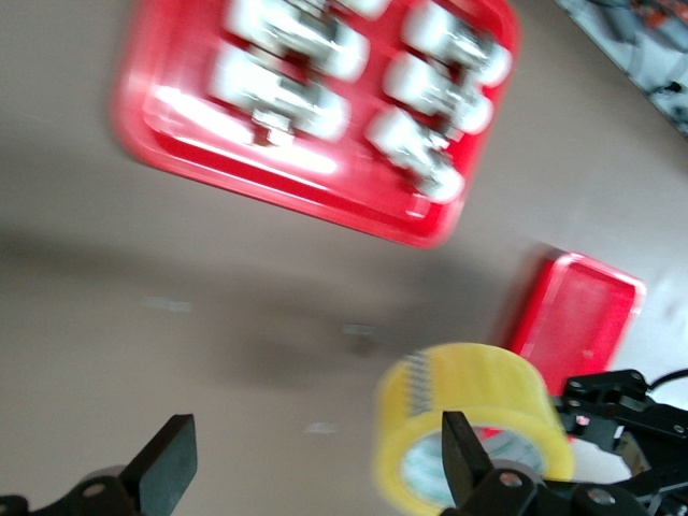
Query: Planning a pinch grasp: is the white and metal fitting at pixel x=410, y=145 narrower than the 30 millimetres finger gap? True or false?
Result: False.
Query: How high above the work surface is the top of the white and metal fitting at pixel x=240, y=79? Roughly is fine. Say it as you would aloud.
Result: Fifty-two millimetres.
